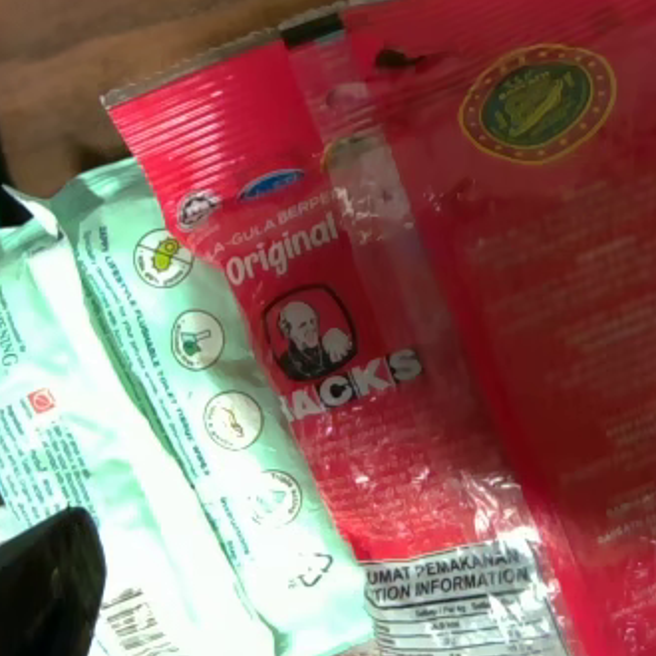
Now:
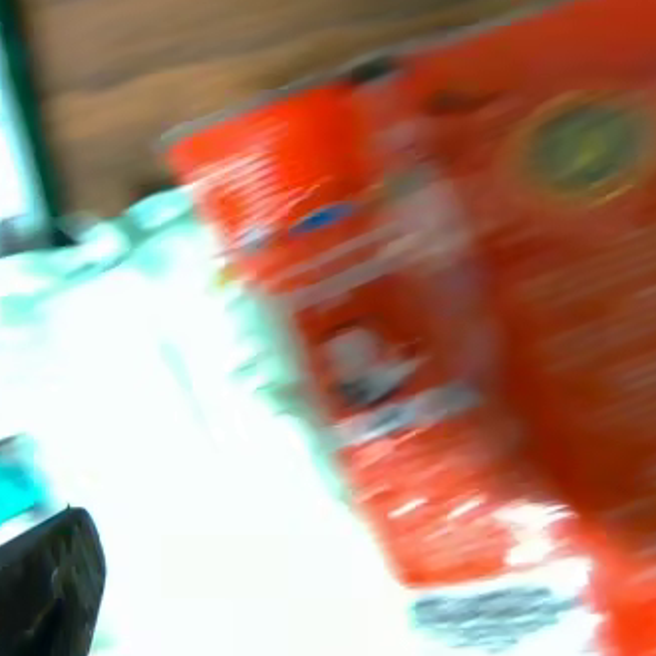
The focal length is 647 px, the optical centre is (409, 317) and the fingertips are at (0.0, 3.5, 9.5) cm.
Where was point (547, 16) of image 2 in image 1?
out of view
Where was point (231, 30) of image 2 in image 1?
out of view
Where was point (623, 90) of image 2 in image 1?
[576, 44]
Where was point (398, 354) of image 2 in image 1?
[346, 325]
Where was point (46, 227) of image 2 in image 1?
out of view
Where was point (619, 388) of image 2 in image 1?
[575, 350]
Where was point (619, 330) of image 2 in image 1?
[572, 290]
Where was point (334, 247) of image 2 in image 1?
[281, 213]
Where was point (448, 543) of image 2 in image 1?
[399, 517]
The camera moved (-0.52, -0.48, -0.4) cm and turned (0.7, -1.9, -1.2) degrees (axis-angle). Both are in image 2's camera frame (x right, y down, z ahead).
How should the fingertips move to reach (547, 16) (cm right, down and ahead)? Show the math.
In image 1: out of view, so can't triangulate
Depth ≈ 12.2 cm
Right of the camera = (x - centre x) × depth / focal length = (547 - 409) × 12.2 / 647 = 2.6 cm
Down from the camera = (y - centre y) × depth / focal length = (16 - 317) × 12.2 / 647 = -5.7 cm
Offset = (right, down, depth) - fingertips = (2.6, -5.7, 12.2) - (0.0, 3.5, 9.5) = (2.6, -9.2, 2.7) cm
Would the fingertips close on that exact spot? no
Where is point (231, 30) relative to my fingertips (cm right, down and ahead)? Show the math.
In image 1: out of view, so can't triangulate
Depth ≈ 16.2 cm
Right of the camera = (x - centre x) × depth / focal length = (231 - 409) × 16.2 / 647 = -4.5 cm
Down from the camera = (y - centre y) × depth / focal length = (30 - 317) × 16.2 / 647 = -7.2 cm
Offset = (right, down, depth) - fingertips = (-4.5, -7.2, 16.2) - (0.0, 3.5, 9.5) = (-4.5, -10.7, 6.7) cm
Would the fingertips close on that exact spot? no
